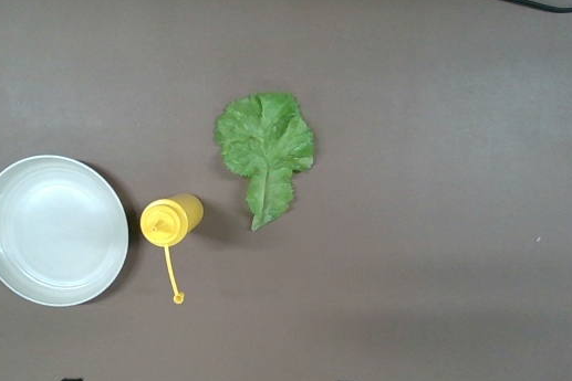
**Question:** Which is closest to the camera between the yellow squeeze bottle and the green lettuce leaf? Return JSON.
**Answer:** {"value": "yellow squeeze bottle"}

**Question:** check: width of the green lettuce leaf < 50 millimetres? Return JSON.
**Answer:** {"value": false}

